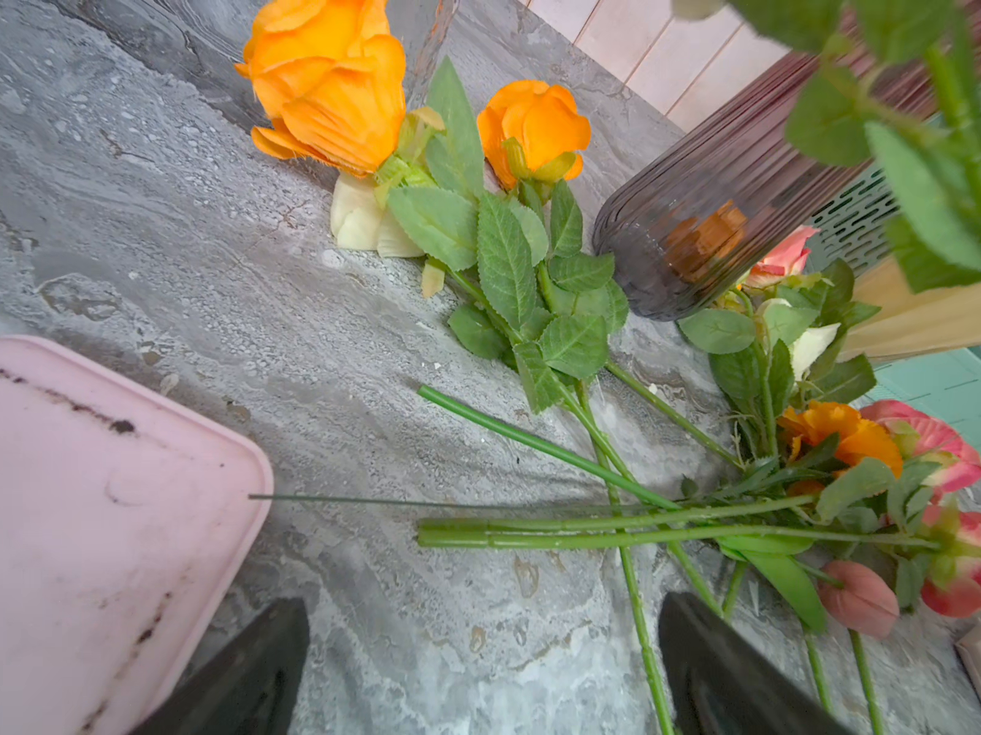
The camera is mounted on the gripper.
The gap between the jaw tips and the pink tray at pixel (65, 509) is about 107 mm.
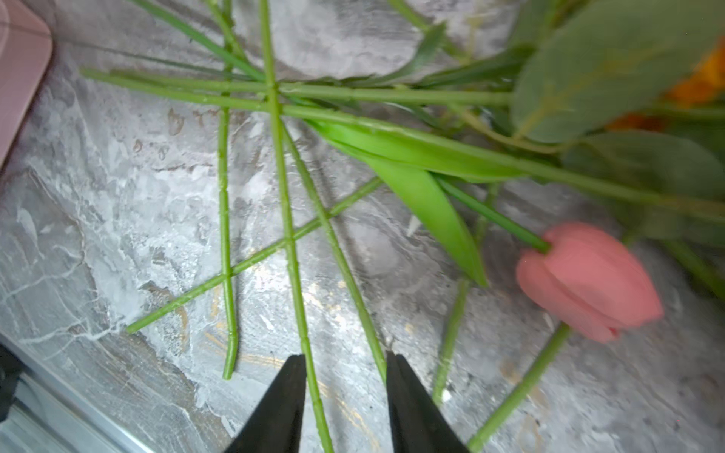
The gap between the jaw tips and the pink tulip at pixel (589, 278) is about 97 mm.
